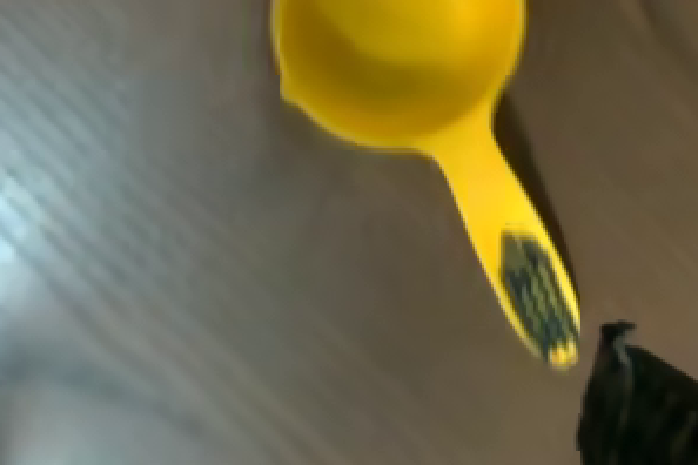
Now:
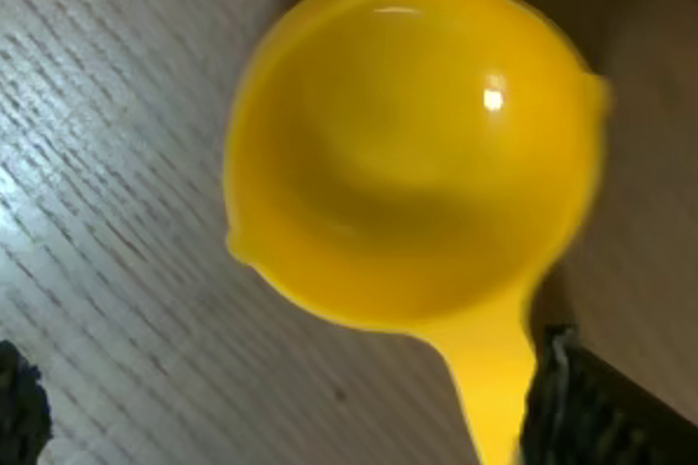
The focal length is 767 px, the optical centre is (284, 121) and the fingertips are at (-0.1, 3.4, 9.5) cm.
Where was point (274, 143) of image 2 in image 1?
[303, 25]
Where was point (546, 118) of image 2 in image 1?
out of view
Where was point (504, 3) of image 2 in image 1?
out of view
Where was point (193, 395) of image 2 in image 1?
[256, 241]
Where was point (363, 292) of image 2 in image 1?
[376, 123]
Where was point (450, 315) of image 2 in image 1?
[438, 130]
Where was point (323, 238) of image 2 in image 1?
[343, 89]
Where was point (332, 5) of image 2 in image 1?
out of view
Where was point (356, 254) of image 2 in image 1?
[367, 100]
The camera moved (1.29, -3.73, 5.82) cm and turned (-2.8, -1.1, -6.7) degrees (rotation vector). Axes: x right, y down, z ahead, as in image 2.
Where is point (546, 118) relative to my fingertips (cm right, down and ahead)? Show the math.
Same point in image 1: out of view, so can't triangulate
Depth ≈ 14.0 cm
Right of the camera = (x - centre x) · depth / focal length = (546 - 284) · 14.0 / 767 = 4.8 cm
Down from the camera = (y - centre y) · depth / focal length = (118 - 121) · 14.0 / 767 = -0.1 cm
Offset = (right, down, depth) - fingertips = (4.8, -0.1, 14.0) - (-0.1, 3.4, 9.5) = (4.9, -3.5, 4.5) cm
Between the fingers? no
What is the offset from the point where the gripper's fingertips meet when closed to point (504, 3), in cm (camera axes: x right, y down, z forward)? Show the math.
Same point in image 1: out of view, so can't triangulate
Depth ≈ 12.2 cm
Right of the camera = (x - centre x) · depth / focal length = (504 - 284) · 12.2 / 767 = 3.5 cm
Down from the camera = (y - centre y) · depth / focal length = (3 - 121) · 12.2 / 767 = -1.9 cm
Offset = (right, down, depth) - fingertips = (3.5, -1.9, 12.2) - (-0.1, 3.4, 9.5) = (3.6, -5.3, 2.7) cm
Between the fingers? no
